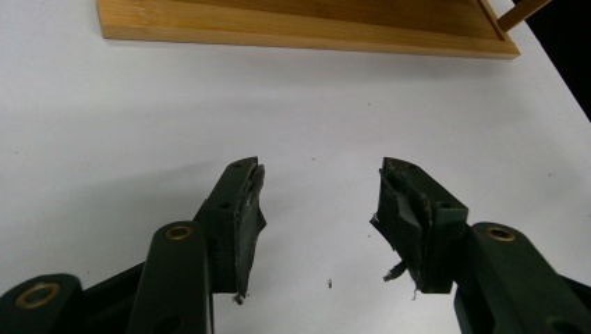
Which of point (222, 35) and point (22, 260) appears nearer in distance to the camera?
point (22, 260)

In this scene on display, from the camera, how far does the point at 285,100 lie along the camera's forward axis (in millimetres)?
193

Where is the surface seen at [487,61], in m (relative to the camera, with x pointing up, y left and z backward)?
(0.127, -0.229, -0.360)

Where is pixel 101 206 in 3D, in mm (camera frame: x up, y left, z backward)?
(-17, 82, -127)

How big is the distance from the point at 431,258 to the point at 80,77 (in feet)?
0.54

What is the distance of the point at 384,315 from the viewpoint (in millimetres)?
169

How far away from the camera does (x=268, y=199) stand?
0.536 ft

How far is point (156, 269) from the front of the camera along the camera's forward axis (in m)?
0.06

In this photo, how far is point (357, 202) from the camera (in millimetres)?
190

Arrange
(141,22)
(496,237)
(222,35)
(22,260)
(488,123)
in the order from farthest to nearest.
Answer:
(488,123) → (222,35) → (141,22) → (22,260) → (496,237)

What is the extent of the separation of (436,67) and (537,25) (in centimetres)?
41.1

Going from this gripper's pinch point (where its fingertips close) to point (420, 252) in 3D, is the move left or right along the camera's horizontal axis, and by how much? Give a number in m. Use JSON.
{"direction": "right", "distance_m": 0.023}

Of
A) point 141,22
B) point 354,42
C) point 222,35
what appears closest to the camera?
point 141,22

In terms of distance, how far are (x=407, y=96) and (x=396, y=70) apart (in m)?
0.03

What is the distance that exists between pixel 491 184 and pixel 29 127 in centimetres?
32.0

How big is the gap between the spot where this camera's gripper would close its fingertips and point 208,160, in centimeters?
7.0

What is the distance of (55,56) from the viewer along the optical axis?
0.459 feet

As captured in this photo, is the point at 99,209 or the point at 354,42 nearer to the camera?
the point at 99,209

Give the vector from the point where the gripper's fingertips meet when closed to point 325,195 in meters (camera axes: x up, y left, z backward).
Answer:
(-0.009, -0.008, -0.068)

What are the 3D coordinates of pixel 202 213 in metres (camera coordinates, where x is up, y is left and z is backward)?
(-0.011, 0.023, -0.074)

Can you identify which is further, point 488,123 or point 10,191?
point 488,123

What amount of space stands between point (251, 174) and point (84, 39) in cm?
12.4

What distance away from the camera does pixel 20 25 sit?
0.452 ft

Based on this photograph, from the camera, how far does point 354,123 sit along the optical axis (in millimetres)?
215

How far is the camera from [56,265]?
114 mm

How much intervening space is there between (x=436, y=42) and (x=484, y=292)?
0.29m

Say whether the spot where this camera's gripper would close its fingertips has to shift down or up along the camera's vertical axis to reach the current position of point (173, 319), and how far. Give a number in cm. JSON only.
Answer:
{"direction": "down", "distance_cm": 1.8}
